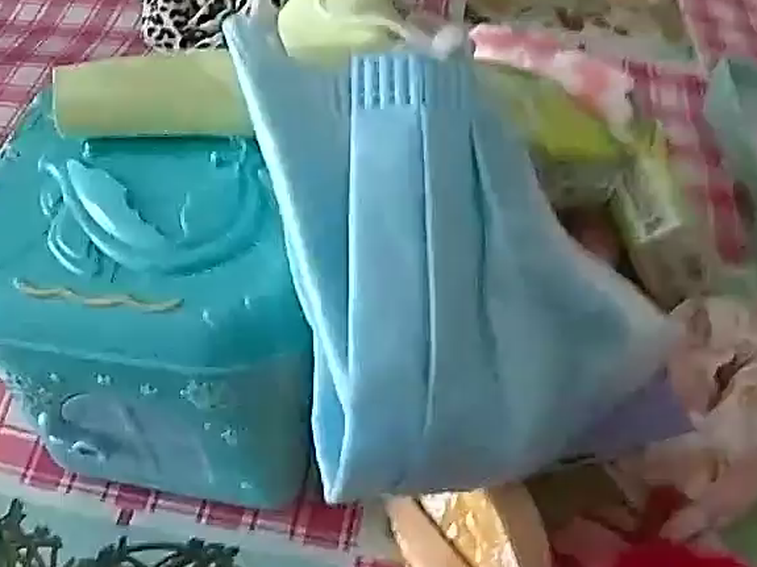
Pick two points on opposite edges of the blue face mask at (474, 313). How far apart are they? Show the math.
True size ~ 7.6 cm
Edge pixels: (418, 54), (510, 479)
Size in the image = sqrt((510 - 418)**2 + (479 - 54)**2) = 435 px
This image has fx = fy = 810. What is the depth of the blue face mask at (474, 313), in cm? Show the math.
Depth = focal length * true size / size in the image = 810 * 7.6 / 435 = 14.2 cm
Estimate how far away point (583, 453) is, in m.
0.159
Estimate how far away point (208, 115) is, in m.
0.153
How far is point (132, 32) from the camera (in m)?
0.329
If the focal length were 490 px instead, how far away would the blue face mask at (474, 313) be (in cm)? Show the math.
Depth = focal length * true size / size in the image = 490 * 7.6 / 435 = 8.6 cm
